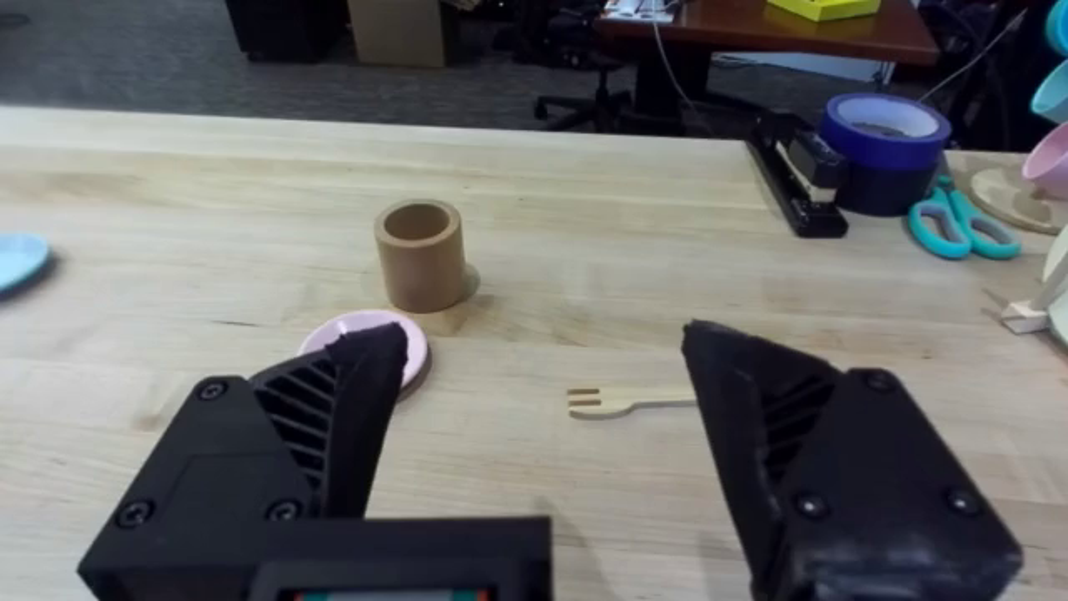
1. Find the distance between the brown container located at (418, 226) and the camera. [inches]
~16.9 in
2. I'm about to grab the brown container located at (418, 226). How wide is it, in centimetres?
~5.4 cm
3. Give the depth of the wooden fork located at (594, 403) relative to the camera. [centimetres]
~36.1 cm
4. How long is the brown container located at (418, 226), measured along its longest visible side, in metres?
~0.077 m
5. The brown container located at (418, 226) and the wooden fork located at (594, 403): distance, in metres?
~0.176 m
